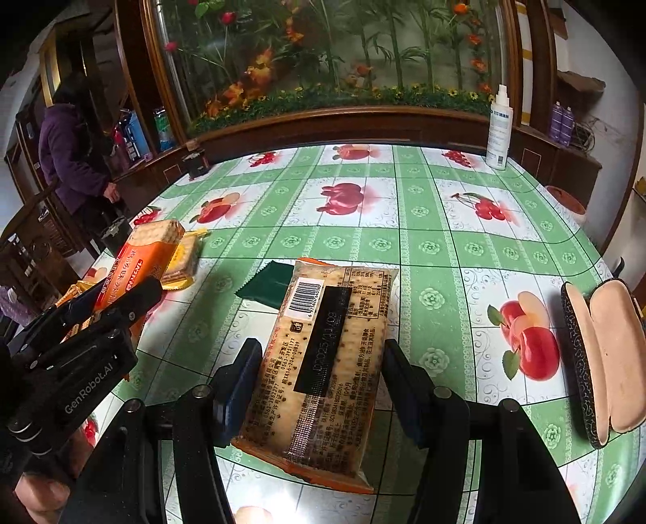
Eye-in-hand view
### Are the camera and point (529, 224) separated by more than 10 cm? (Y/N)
Y.

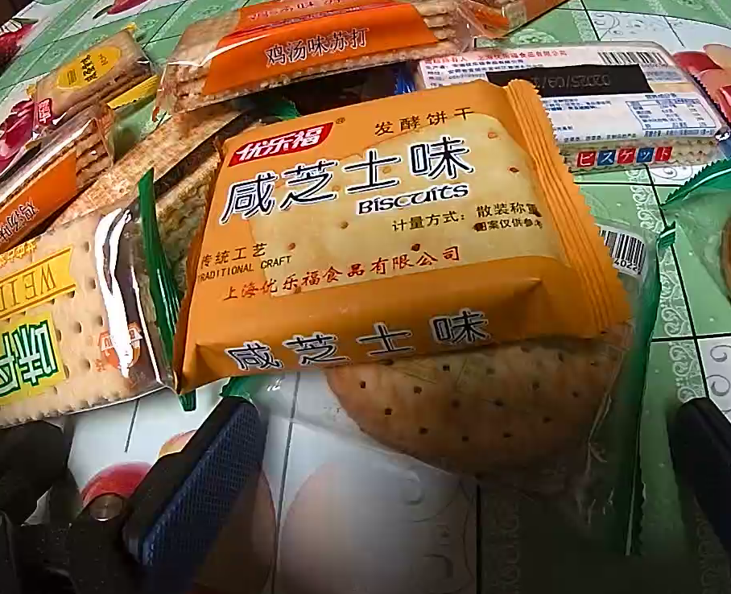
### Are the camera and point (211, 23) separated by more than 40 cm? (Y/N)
N.

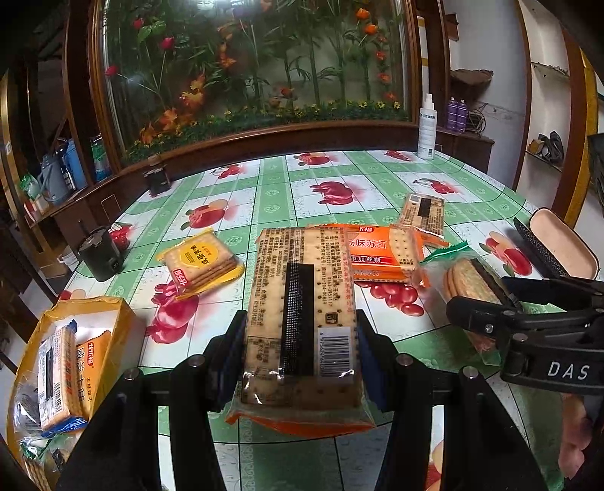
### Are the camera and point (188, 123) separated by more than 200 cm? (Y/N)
N.

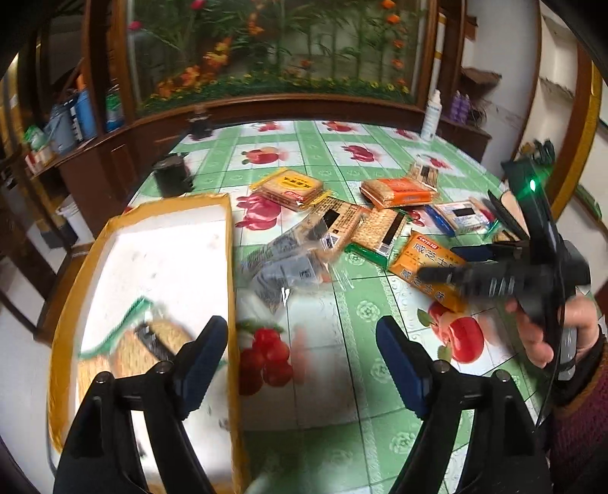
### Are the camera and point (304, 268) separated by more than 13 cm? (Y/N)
Y.

